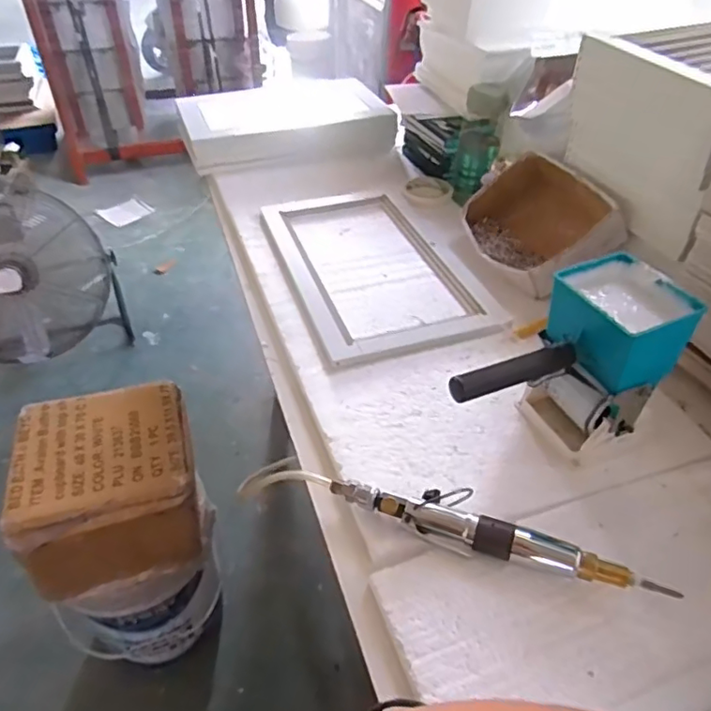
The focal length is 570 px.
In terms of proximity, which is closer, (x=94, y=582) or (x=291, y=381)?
(x=291, y=381)

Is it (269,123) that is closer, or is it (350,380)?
(350,380)

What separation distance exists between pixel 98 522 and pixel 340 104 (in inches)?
42.17

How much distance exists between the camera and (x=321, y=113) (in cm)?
131.6

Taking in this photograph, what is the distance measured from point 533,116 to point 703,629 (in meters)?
0.760

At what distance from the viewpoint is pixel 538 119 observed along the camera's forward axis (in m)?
0.955

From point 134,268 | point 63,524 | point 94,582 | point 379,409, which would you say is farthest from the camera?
point 134,268

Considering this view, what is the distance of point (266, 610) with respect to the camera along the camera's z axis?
1.351 metres

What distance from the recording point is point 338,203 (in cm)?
108.0

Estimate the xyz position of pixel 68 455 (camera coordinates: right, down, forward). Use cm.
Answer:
(-47.1, 16.4, 94.3)

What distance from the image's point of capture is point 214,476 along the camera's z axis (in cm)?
169.5

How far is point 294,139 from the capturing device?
123.1 centimetres

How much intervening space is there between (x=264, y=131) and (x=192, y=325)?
45.87 inches

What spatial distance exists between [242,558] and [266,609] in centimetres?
13.2

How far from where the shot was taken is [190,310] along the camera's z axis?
7.553 feet

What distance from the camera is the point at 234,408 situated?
1764mm

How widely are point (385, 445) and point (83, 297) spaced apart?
1.763 m

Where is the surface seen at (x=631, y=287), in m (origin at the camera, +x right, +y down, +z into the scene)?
(0.278, -0.068, 0.577)

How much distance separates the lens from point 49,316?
202.0 cm

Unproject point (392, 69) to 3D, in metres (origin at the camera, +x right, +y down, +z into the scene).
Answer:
(0.166, -1.277, 2.565)

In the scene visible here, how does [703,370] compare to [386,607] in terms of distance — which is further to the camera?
[703,370]

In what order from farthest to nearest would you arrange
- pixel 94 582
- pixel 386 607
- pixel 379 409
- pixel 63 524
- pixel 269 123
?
pixel 269 123
pixel 94 582
pixel 63 524
pixel 379 409
pixel 386 607

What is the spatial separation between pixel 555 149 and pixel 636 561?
681 mm
